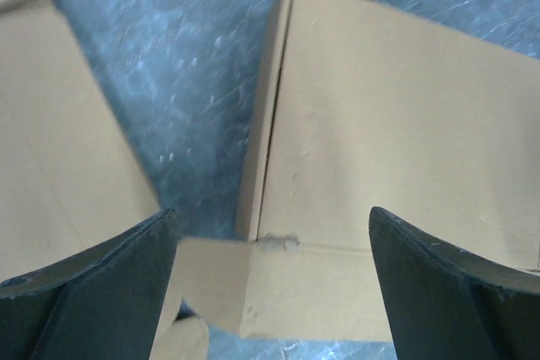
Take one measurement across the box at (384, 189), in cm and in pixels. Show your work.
Actual span: about 24.8 cm
Edge pixels: (330, 339), (444, 27)
Span in pixels = sqrt((444 - 330)^2 + (339 - 27)^2) = 332 px
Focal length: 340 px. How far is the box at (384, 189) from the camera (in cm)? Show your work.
Distance = focal length * actual span / span in pixels = 340 * 24.8 / 332 = 25.4 cm
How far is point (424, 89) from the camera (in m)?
0.25
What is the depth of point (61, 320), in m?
0.07
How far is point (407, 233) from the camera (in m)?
0.11
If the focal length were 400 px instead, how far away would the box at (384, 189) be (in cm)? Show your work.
Distance = focal length * actual span / span in pixels = 400 * 24.8 / 332 = 29.9 cm
